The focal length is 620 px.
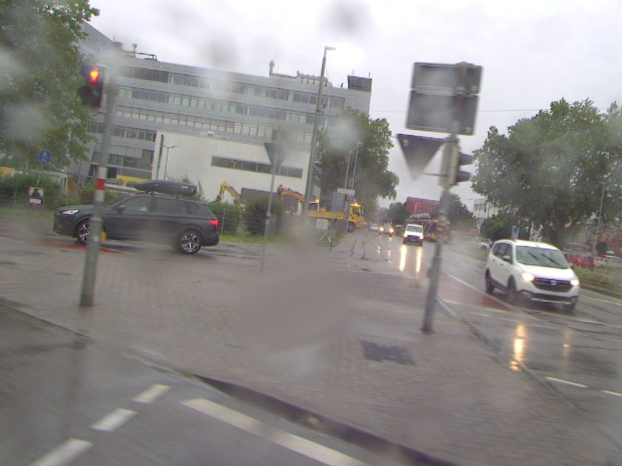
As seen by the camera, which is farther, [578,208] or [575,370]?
[578,208]

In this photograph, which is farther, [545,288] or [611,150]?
[611,150]

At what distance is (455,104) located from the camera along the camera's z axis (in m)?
10.2

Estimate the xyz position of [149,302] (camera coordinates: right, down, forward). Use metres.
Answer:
(-2.38, 1.00, 9.56)

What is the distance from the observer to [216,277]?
45.7 feet

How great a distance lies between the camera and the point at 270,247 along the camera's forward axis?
2771 cm

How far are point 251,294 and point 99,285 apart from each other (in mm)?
2637

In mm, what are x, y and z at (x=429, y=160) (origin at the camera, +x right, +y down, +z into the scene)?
(2004, -1181, 10249)

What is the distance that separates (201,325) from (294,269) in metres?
10.5

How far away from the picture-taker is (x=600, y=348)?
10.1 metres

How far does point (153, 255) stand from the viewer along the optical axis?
17.8 meters

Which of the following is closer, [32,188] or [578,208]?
[32,188]

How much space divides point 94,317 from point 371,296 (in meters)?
7.09

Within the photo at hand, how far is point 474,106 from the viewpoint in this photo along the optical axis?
33.0 feet

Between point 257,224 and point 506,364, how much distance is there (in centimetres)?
2557

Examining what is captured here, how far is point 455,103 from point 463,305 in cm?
542

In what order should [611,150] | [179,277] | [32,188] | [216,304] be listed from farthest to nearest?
1. [611,150]
2. [32,188]
3. [179,277]
4. [216,304]

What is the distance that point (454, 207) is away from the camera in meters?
10.1

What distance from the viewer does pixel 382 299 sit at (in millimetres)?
13778

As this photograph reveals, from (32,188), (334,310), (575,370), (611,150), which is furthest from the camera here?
(611,150)

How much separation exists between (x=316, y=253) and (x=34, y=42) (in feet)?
60.5

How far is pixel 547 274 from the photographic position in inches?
601

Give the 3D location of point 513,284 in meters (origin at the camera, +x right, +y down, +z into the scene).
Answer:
(5.33, 1.30, 15.76)
